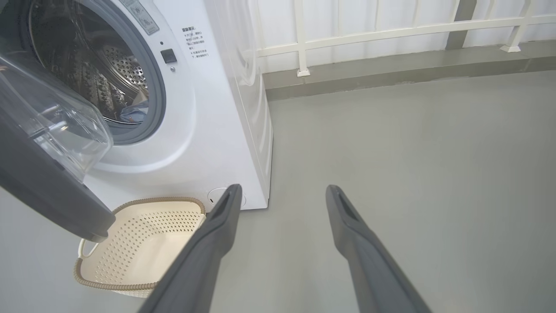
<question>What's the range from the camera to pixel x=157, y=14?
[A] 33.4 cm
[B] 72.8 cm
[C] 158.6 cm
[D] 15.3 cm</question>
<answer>[A] 33.4 cm</answer>
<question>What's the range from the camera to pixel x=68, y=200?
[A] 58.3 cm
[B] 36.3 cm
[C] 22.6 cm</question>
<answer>[C] 22.6 cm</answer>
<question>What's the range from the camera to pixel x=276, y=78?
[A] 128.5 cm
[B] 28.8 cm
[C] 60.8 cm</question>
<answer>[A] 128.5 cm</answer>
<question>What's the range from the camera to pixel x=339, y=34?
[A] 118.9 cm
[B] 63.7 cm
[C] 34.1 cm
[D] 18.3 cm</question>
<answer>[A] 118.9 cm</answer>
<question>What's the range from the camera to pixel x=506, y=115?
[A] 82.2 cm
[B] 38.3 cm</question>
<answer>[A] 82.2 cm</answer>
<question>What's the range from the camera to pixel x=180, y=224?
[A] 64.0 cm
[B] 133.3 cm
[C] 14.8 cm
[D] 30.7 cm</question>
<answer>[A] 64.0 cm</answer>
